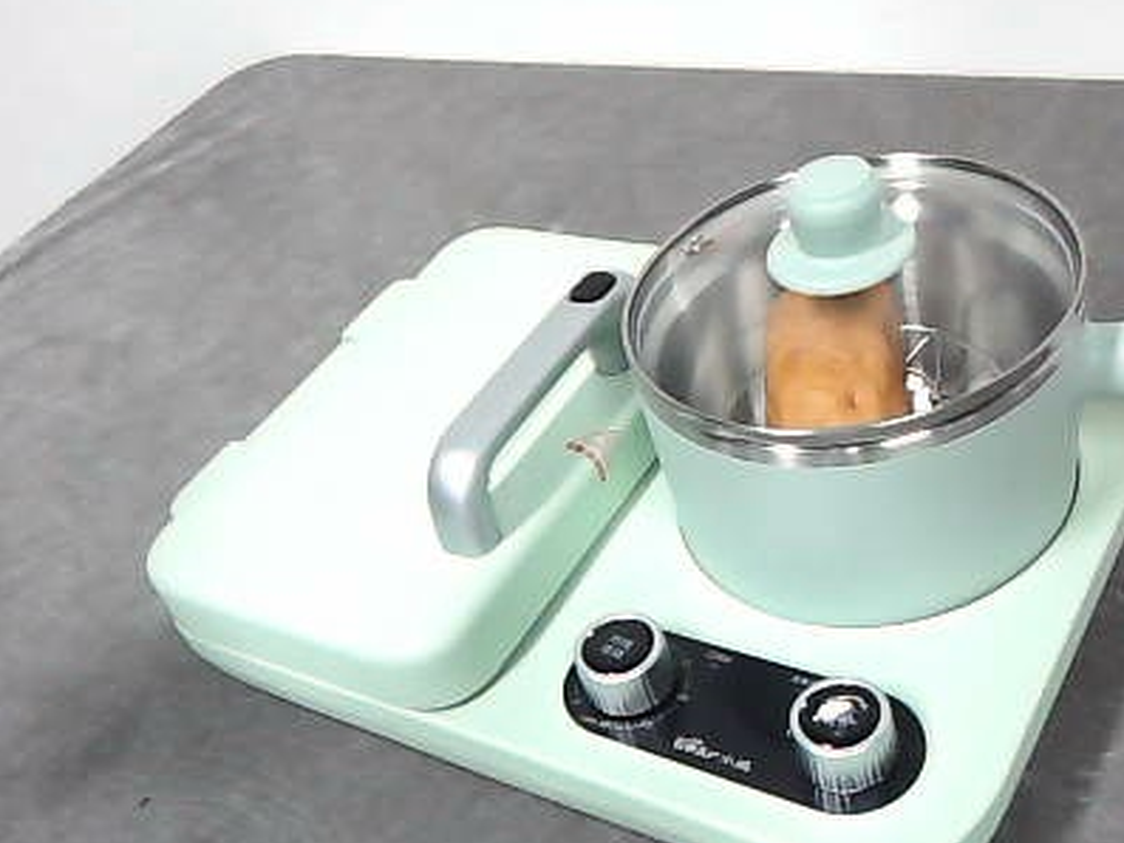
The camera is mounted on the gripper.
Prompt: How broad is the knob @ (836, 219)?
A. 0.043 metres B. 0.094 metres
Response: A.

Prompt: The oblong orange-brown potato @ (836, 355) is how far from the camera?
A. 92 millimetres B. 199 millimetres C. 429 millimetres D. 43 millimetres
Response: C.

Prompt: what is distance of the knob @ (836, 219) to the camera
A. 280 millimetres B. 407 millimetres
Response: B.

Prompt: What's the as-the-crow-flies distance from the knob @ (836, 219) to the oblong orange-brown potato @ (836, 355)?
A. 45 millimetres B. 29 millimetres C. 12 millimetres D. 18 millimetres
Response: A.

